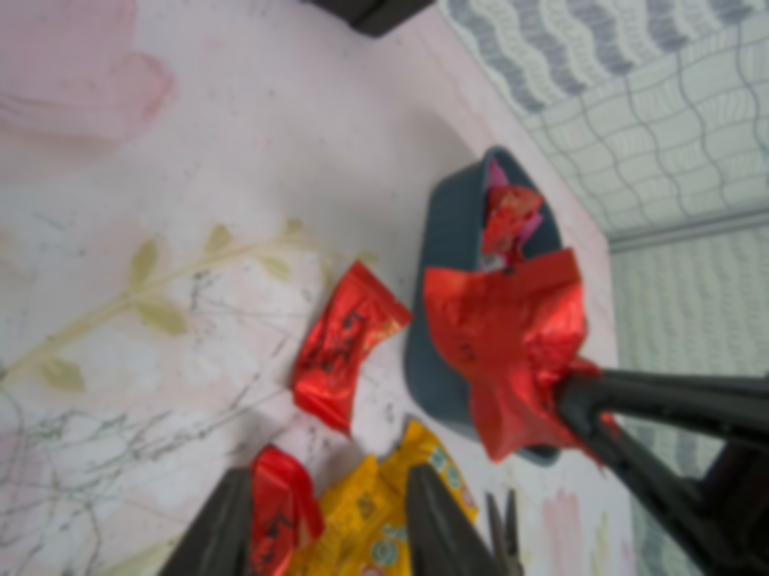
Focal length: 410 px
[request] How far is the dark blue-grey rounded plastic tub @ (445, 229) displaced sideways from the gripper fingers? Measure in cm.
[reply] 10.2 centimetres right
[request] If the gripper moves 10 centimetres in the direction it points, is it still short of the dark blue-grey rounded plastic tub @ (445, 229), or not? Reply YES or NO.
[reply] YES
